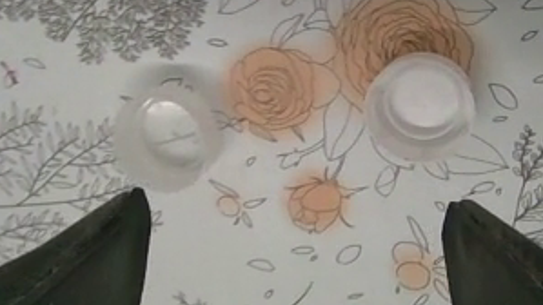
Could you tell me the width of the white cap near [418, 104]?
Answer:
Roughly 0.030m.
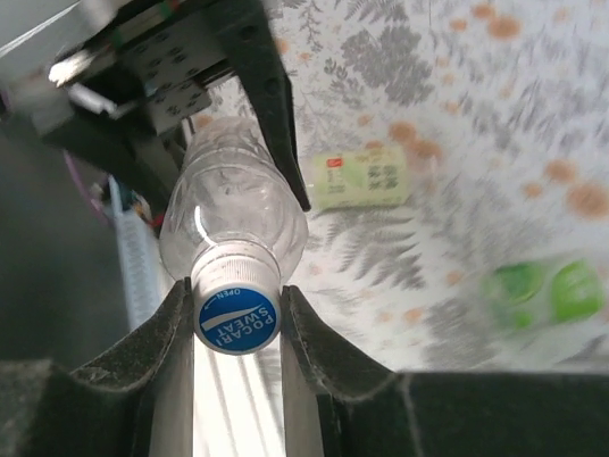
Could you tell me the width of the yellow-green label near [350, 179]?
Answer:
Roughly 0.058m.
